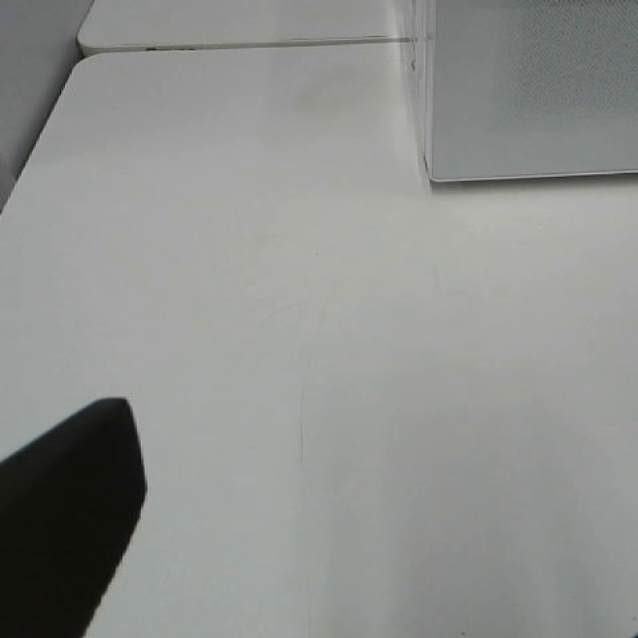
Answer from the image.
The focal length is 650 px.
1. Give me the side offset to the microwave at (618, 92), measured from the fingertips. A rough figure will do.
Right by 16 cm.
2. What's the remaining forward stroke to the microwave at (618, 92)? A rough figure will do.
39 cm.
